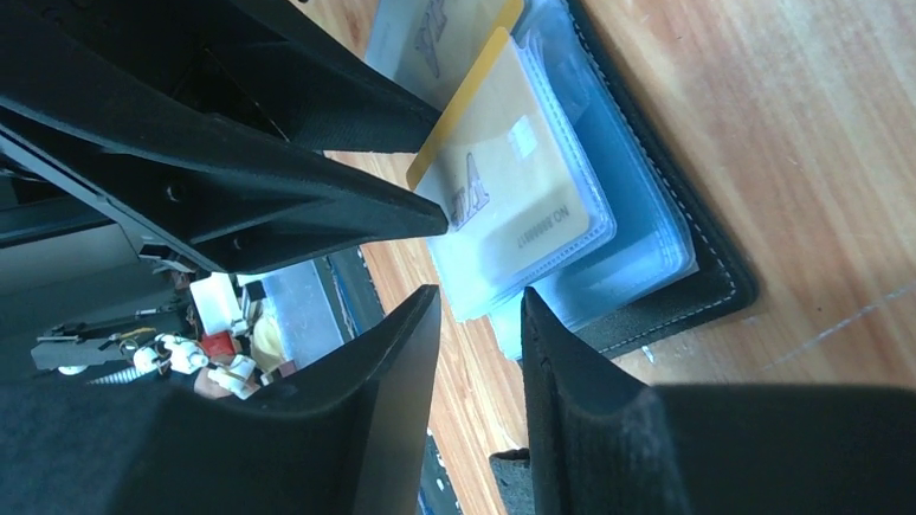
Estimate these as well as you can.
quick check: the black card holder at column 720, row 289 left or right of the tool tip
right
